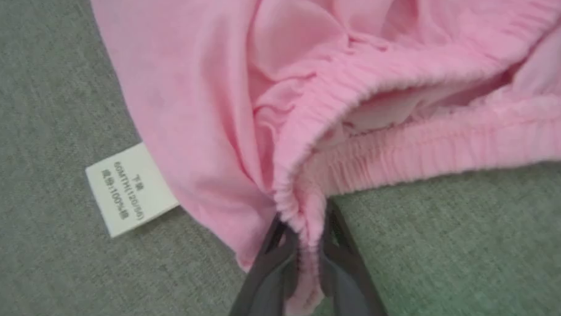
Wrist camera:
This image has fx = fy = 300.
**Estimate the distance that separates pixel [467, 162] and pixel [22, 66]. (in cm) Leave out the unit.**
17.0

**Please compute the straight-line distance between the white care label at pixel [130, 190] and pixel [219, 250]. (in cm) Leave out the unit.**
3.7

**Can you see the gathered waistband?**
Yes

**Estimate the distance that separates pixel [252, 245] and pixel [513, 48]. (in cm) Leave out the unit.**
9.5

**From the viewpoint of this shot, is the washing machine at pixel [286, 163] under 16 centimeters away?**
Not in the image

